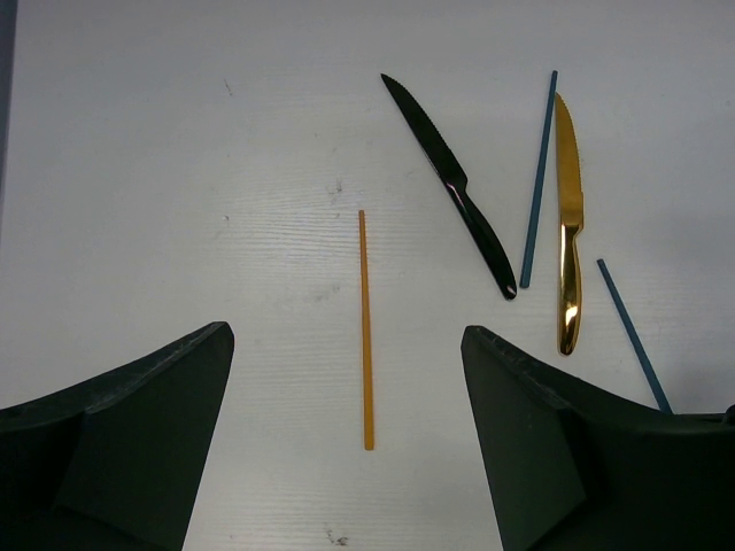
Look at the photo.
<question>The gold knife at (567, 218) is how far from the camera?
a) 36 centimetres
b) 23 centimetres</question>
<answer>a)</answer>
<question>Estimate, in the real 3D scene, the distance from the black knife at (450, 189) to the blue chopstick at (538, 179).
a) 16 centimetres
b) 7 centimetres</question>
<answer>b)</answer>
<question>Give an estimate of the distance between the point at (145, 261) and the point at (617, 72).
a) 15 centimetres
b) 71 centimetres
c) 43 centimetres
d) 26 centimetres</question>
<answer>c)</answer>
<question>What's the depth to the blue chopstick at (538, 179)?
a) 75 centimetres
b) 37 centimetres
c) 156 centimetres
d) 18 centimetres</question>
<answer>b)</answer>
